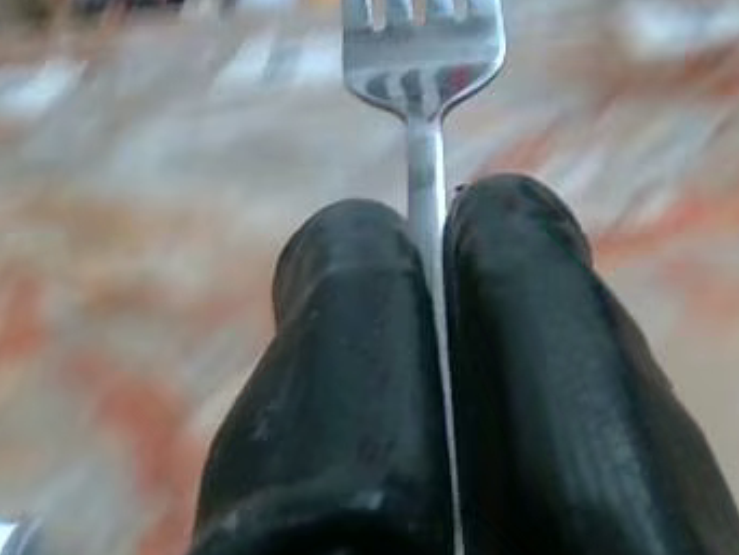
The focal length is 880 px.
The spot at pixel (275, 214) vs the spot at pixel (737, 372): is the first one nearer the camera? Nope
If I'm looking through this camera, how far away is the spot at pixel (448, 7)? Approx. 125 mm
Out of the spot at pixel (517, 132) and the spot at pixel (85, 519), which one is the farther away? The spot at pixel (517, 132)
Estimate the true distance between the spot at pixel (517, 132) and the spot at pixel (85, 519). Approx. 289 mm
